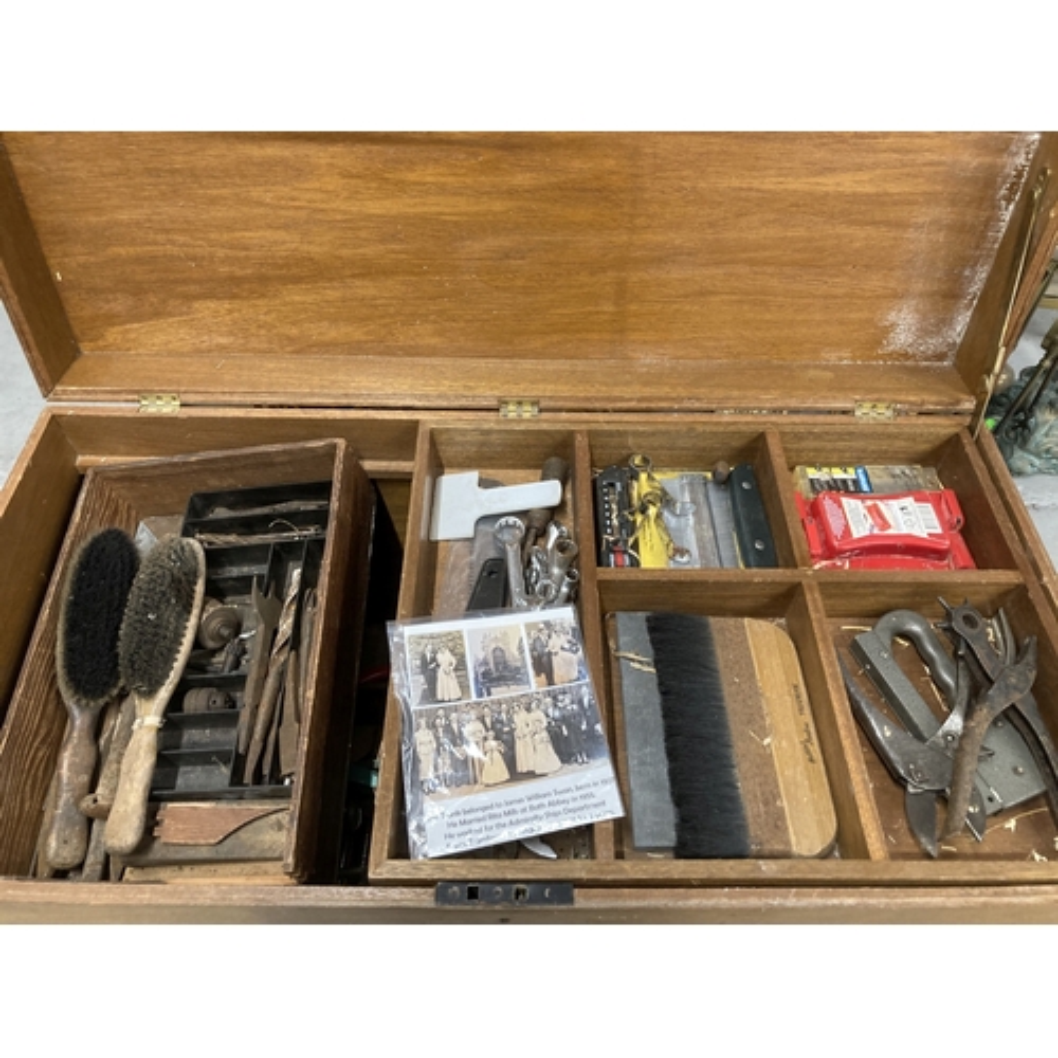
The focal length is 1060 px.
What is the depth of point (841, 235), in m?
0.846
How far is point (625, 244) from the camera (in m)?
0.852
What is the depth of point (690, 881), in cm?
68.3
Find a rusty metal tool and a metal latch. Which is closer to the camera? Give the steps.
Rusty metal tool: at (274, 676), depth: about 81.2 cm
Metal latch: at (504, 896), depth: about 67.0 cm
Compare the depths: 67.0 < 81.2
Answer: metal latch
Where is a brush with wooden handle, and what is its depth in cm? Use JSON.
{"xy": [87, 678], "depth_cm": 81.0}
